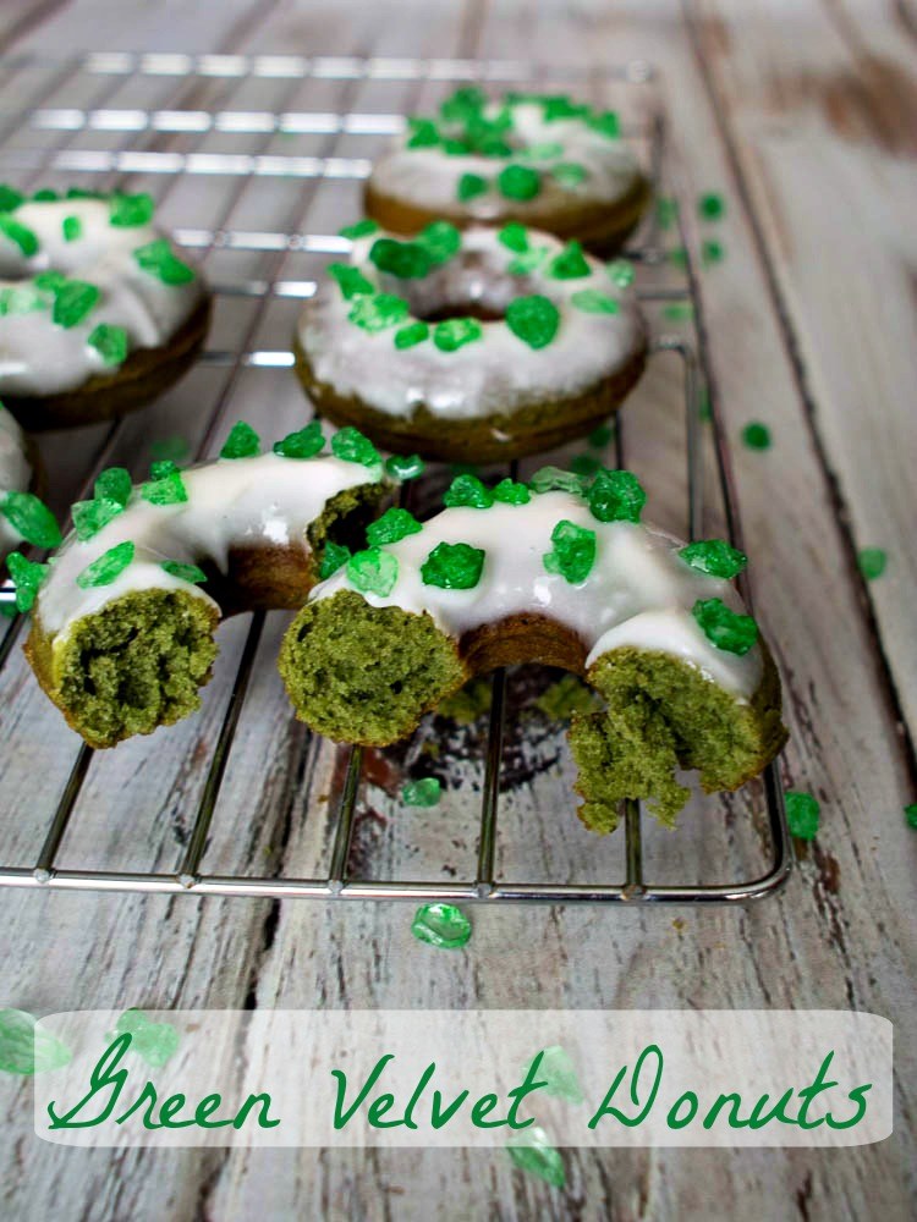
(1) How wide is the green interior of donut at pixel <364, 669> where the fingers would close on it?
A: 1.8 cm B: 2.9 cm
Solution: B
(2) What would you say the width of the donut at pixel <550, 615> is?
A: 3.8 cm B: 7.4 cm
Solution: B
(3) Measure longest side of the white icing at pixel <589, 609>.
A: 6.8 cm B: 3.8 cm
Solution: A
(4) Can you tell how far the green interior of donut at pixel <364, 669> is from the camera?
A: 6.1 cm B: 28.8 cm C: 13.3 cm
Solution: B
